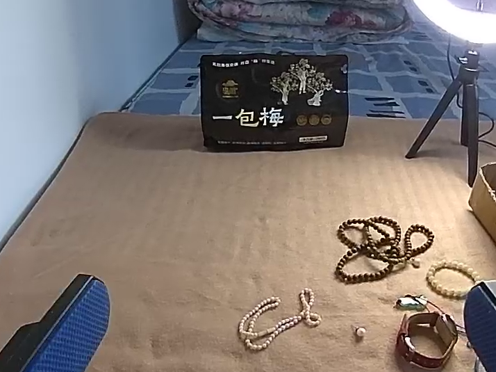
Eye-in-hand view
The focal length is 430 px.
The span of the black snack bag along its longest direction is 233 mm.
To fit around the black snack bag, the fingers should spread 152 mm.
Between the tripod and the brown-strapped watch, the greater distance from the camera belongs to the tripod.
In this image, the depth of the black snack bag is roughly 668 mm.
